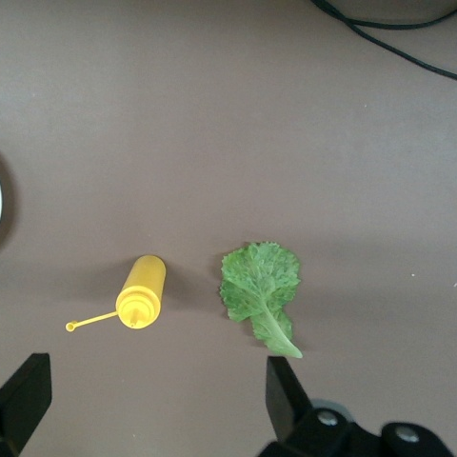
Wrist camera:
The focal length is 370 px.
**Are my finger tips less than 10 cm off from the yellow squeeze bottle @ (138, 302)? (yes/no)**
No

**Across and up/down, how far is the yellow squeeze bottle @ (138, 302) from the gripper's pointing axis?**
Left 3.6 cm, down 3.8 cm

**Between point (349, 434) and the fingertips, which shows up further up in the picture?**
The fingertips

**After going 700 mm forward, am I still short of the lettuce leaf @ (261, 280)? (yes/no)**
No

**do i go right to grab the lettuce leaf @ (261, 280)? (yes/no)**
Yes

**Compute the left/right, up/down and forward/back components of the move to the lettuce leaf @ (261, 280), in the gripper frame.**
Right 11.7 cm, down 4.9 cm, forward 33.7 cm

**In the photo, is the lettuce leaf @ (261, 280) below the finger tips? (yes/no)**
No

